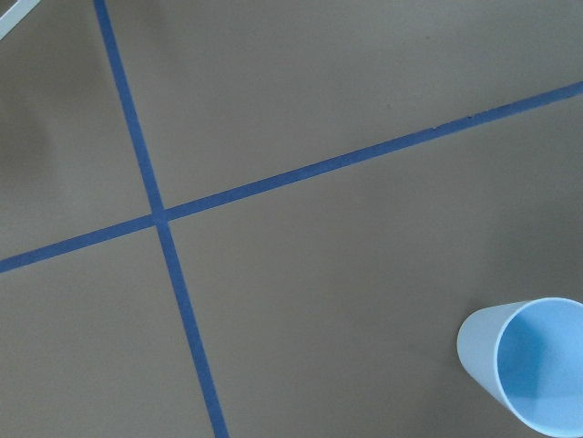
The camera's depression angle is 81 deg.
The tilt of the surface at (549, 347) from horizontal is 82 deg.
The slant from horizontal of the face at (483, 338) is 83 deg.
